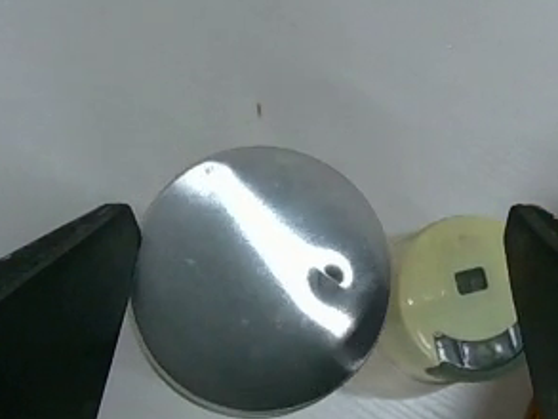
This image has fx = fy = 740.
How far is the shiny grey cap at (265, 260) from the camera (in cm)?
15.7
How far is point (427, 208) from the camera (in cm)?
32.9
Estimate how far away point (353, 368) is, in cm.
15.9
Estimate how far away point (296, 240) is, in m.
0.16
